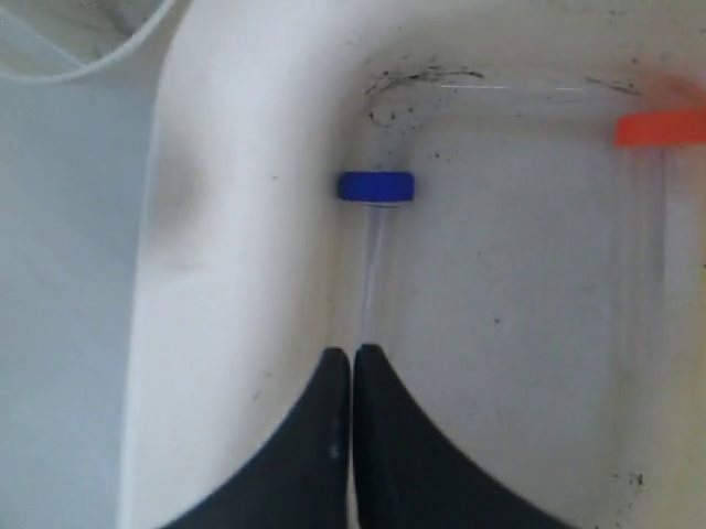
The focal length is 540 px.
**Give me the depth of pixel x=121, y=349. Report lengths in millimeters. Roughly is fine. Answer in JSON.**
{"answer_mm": 326}

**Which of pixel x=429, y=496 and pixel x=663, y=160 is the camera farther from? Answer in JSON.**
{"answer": "pixel x=663, y=160"}

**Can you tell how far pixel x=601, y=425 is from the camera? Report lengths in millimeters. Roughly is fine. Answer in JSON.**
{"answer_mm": 242}

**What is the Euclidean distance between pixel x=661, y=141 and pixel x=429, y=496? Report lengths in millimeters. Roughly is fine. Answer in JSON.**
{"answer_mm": 216}

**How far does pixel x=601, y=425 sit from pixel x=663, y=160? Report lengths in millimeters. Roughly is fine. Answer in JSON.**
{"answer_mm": 118}

